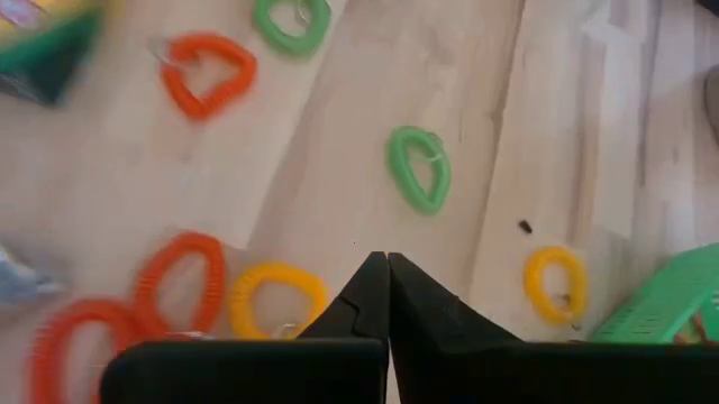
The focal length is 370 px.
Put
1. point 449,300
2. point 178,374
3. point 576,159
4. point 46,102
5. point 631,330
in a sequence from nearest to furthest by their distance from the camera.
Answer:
point 178,374 → point 449,300 → point 46,102 → point 631,330 → point 576,159

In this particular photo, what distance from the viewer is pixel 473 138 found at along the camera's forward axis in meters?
0.260

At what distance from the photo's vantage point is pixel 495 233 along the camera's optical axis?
0.248 metres

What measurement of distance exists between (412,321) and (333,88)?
0.623 feet

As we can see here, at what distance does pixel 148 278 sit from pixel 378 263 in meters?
0.134

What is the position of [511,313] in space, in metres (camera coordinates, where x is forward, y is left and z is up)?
(0.238, -0.101, -0.072)

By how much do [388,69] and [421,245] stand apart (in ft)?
0.401

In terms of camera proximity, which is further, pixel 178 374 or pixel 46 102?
pixel 46 102

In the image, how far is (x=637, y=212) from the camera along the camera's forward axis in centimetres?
29.6

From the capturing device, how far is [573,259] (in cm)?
25.9

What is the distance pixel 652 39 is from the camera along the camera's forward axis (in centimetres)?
35.6

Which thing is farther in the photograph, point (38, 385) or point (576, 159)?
point (576, 159)

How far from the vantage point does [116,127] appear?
19.0 cm

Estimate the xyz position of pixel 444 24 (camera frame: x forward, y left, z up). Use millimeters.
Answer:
(276, -66, 137)

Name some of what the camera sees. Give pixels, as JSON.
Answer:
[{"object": "yellow loop band", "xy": [278, 302]}]

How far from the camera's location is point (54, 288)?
0.160 m

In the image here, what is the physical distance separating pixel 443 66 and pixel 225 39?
0.492 ft

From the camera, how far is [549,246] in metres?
0.260
